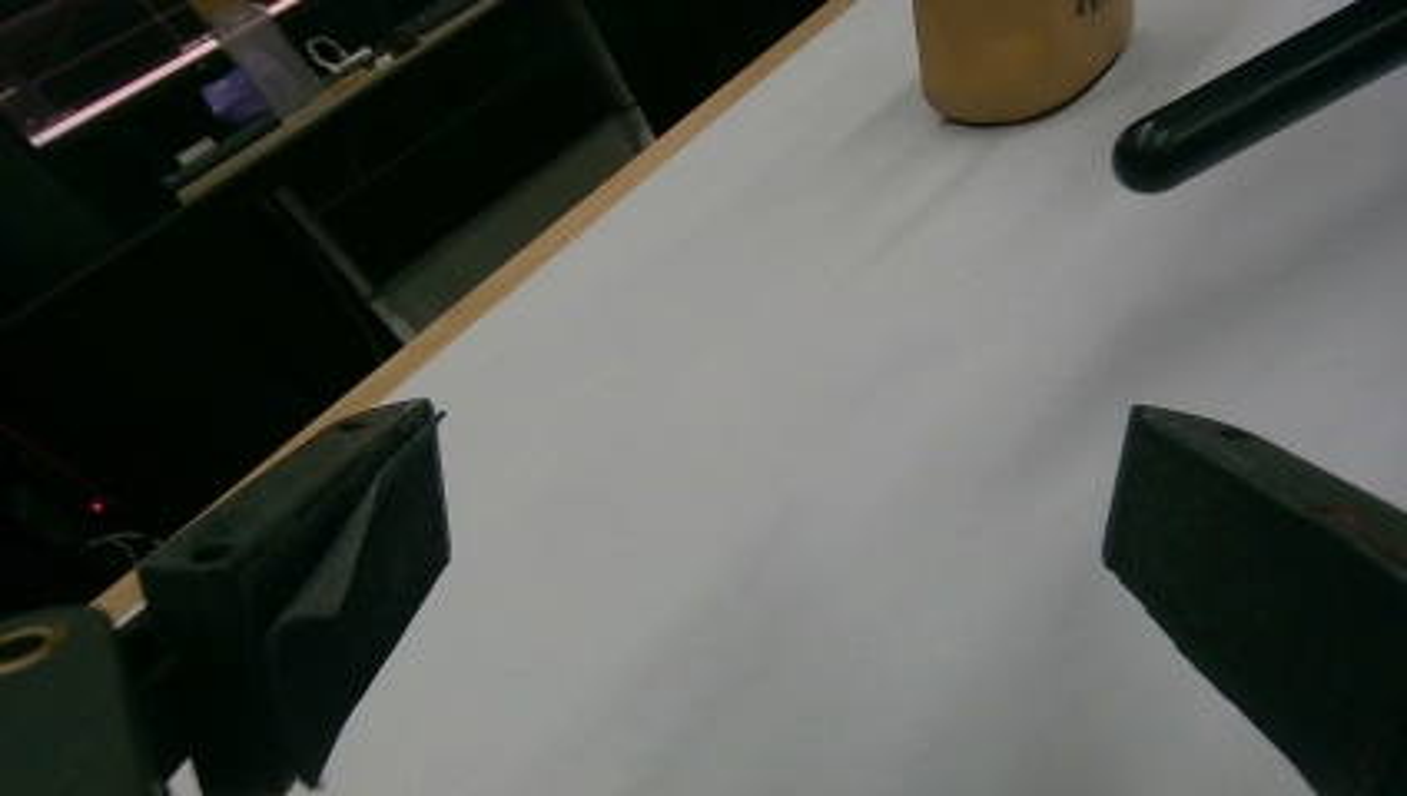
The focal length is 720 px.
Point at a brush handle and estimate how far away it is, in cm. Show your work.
Location: (1246, 101)
Edge pixels: (1245, 59), (1281, 127)
Apparent size = √((1281 - 1245)² + (127 - 59)²) = 77 px
Real size ≈ 1.1 cm
Distance from the camera = focal length · real size / apparent size = 720 · 1.1 / 77 = 10.3 cm
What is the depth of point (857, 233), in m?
0.28
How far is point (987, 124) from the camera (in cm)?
28.9
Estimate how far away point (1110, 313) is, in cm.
19.3
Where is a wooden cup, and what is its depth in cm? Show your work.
Location: (1017, 54)
Edge pixels: (920, 63), (1113, 63)
Apparent size = 1113 - 920 = 193 px
Real size ≈ 7.0 cm
Distance from the camera = focal length · real size / apparent size = 720 · 7.0 / 193 = 26.1 cm
